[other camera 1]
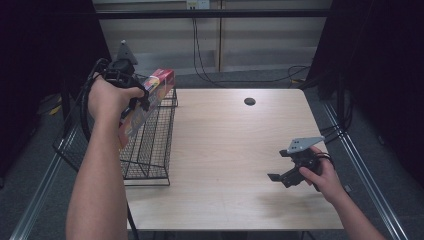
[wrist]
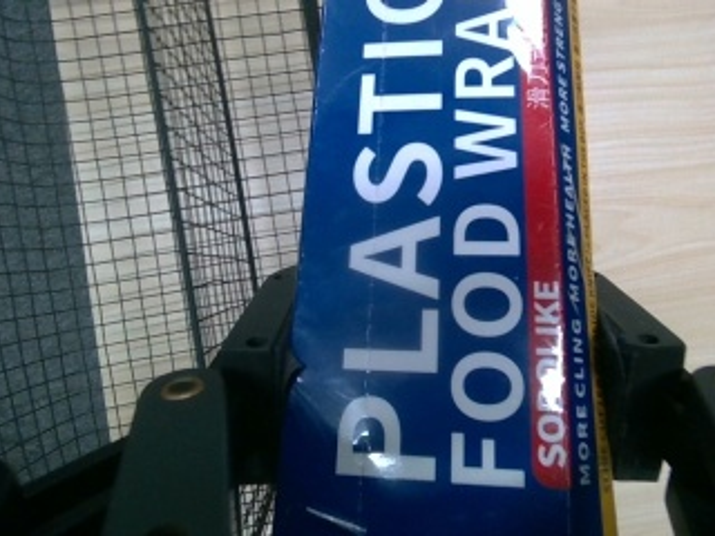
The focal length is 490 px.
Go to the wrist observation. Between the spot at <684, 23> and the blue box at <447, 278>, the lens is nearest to the blue box at <447, 278>.
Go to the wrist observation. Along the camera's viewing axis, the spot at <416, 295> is 7.9 cm out.
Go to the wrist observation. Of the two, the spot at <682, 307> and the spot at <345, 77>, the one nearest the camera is the spot at <345, 77>.
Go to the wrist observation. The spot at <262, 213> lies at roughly 34.8 cm from the camera.
